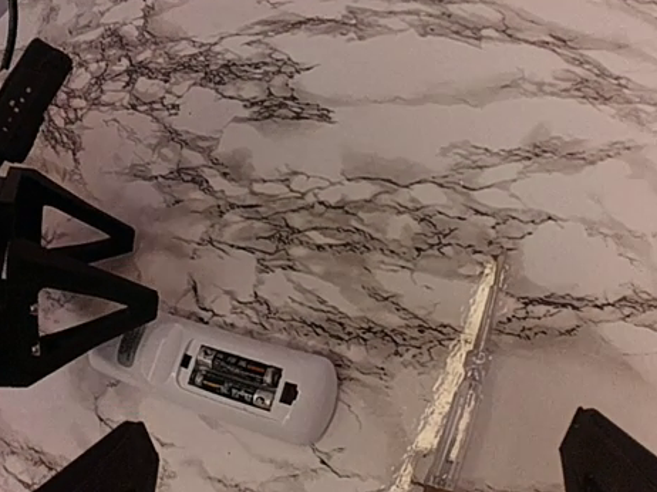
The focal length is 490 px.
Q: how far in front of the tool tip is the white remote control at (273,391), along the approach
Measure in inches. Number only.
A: 3.6
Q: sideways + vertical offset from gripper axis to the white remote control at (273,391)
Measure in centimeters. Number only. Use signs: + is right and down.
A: (-3.8, 8.6)
